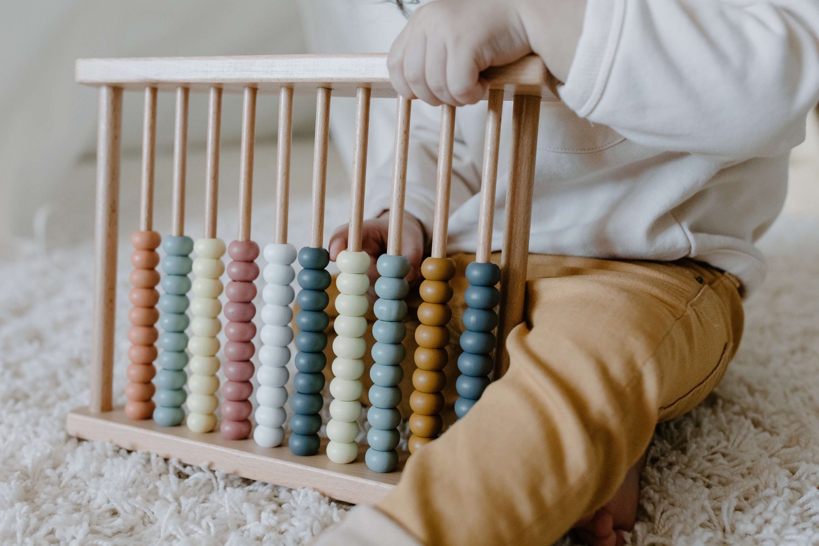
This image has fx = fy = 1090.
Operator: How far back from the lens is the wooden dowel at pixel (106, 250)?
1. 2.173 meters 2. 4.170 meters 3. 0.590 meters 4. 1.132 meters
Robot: 3
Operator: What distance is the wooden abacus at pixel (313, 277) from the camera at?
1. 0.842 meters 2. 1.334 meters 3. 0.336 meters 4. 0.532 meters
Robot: 4
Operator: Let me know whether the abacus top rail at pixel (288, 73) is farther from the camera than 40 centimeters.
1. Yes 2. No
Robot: 1
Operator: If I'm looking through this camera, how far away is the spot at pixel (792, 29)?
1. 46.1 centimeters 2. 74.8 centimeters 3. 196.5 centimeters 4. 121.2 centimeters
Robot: 1
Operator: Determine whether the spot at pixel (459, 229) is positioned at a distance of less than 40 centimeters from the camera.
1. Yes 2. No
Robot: 2
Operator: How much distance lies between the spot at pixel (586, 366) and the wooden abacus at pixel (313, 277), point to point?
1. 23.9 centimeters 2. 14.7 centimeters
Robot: 2
